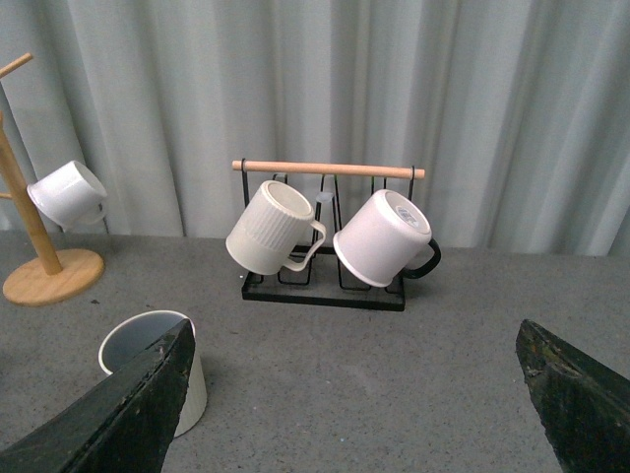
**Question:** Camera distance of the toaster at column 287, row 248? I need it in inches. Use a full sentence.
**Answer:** I can't tell, because I don't see any toaster.

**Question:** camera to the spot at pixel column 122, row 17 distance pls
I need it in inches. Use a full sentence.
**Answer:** The spot at pixel column 122, row 17 appears at a camera distance of 20.3 inches.

